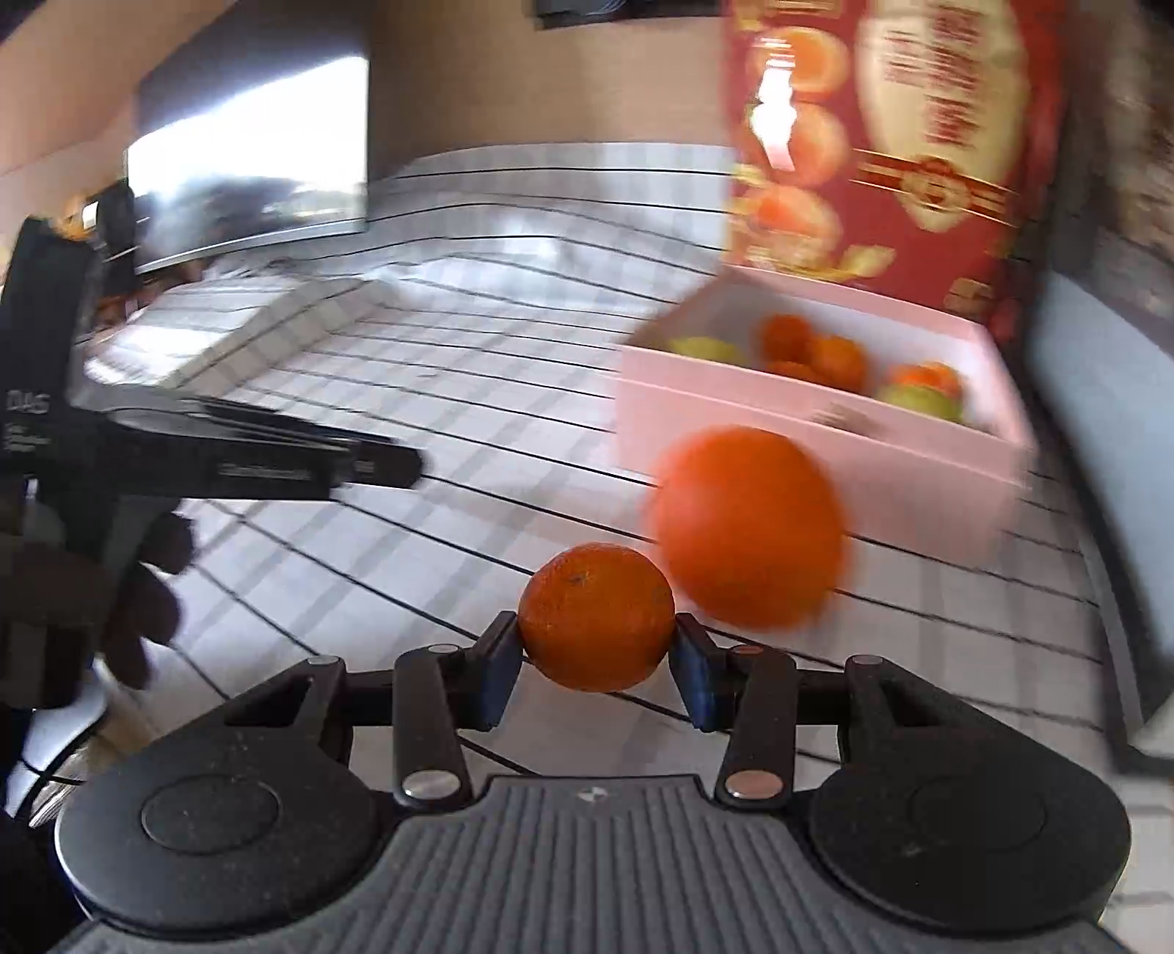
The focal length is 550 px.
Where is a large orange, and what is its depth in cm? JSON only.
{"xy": [748, 518], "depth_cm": 16.3}
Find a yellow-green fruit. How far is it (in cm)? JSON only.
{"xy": [919, 398], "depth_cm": 23.0}
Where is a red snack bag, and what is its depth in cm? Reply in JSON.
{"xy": [894, 133], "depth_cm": 27.2}
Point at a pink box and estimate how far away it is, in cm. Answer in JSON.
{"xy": [927, 485], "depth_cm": 20.2}
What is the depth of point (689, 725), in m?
0.16
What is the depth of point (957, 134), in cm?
24.5
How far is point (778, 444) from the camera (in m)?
0.17
